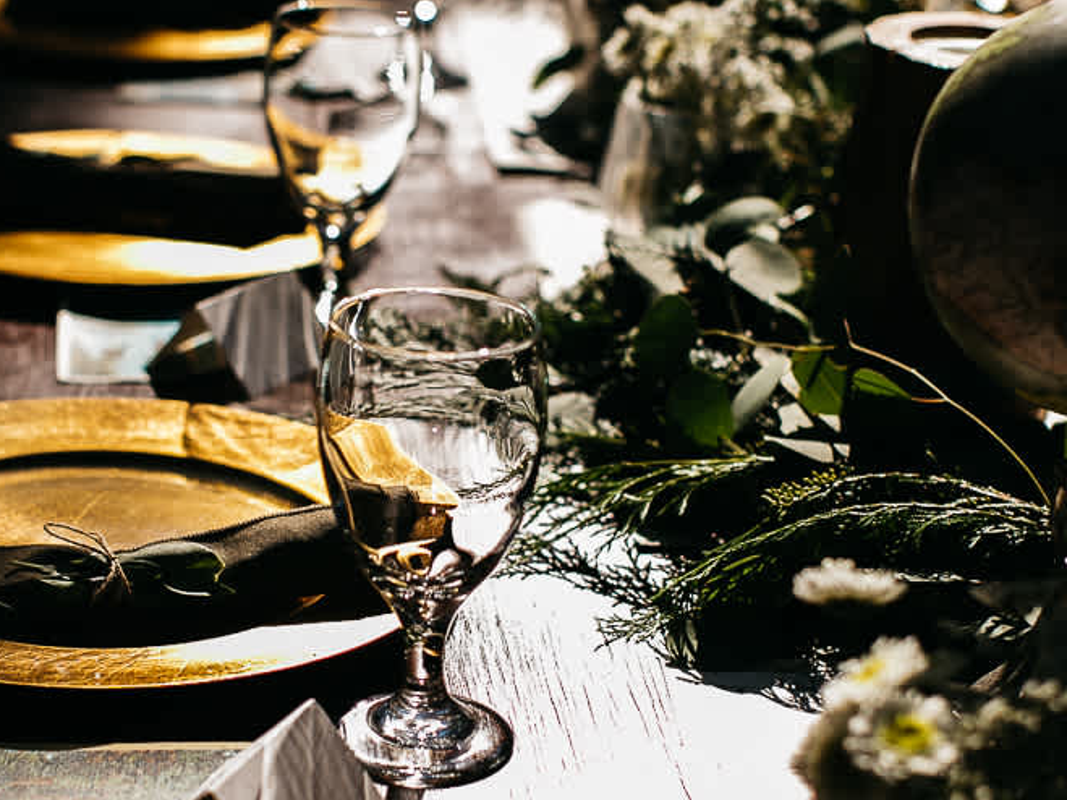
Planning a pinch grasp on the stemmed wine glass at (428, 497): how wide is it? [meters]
0.08 meters.

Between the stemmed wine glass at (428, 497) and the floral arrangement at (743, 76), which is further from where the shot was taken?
The floral arrangement.

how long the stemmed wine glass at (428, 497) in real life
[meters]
0.20 meters.

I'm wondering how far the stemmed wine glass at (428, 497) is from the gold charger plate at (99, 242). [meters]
0.61 meters.

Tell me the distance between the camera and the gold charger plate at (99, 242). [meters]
1.74 meters.

